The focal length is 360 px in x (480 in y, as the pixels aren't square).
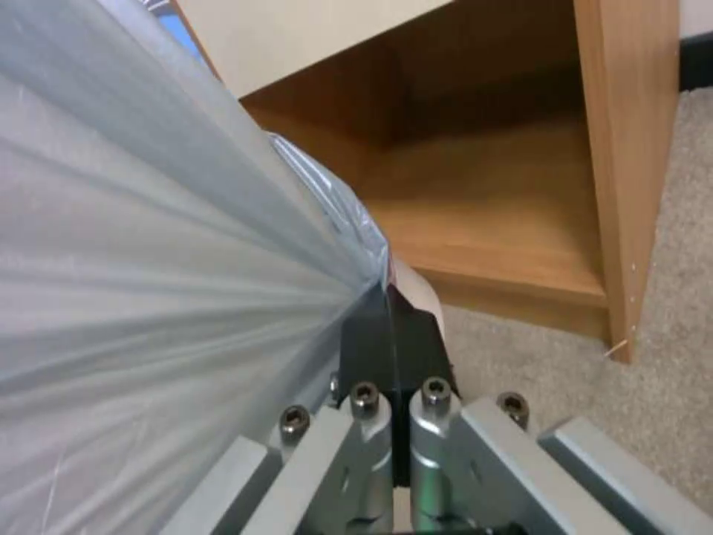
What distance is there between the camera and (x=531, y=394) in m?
0.354

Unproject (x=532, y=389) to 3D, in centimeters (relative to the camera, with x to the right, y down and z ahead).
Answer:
(17.1, 9.0, 35.6)

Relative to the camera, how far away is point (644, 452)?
285mm

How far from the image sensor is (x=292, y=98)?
0.507 metres

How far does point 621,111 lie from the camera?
266mm

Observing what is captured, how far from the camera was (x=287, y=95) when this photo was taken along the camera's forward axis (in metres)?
0.499

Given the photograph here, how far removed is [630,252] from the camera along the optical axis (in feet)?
1.034

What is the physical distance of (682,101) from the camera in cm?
45.1

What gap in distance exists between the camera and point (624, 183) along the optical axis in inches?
11.43

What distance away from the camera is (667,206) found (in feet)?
1.267
